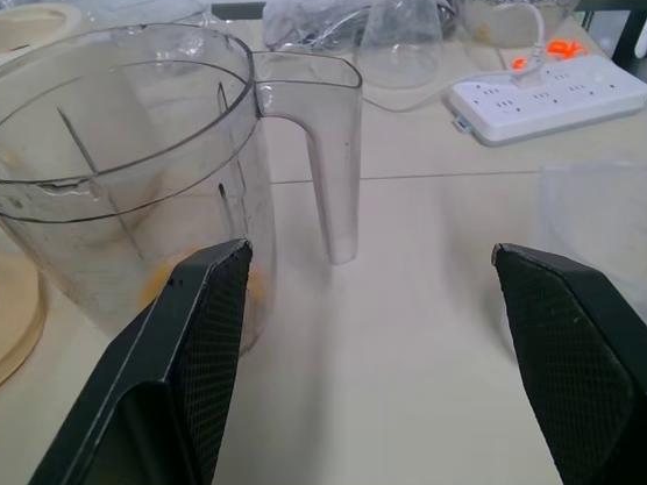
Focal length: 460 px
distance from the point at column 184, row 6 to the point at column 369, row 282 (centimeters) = 49.0
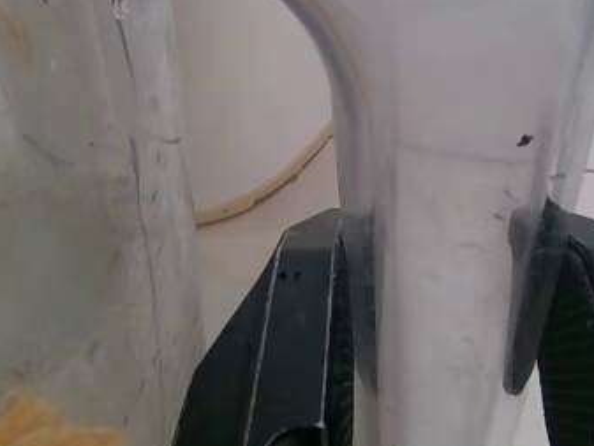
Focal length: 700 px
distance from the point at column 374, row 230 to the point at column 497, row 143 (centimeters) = 1.7
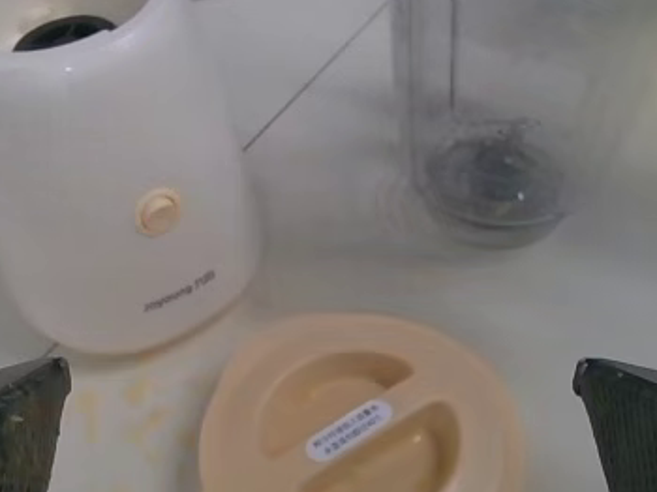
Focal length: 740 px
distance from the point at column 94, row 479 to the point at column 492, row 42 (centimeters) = 23.3
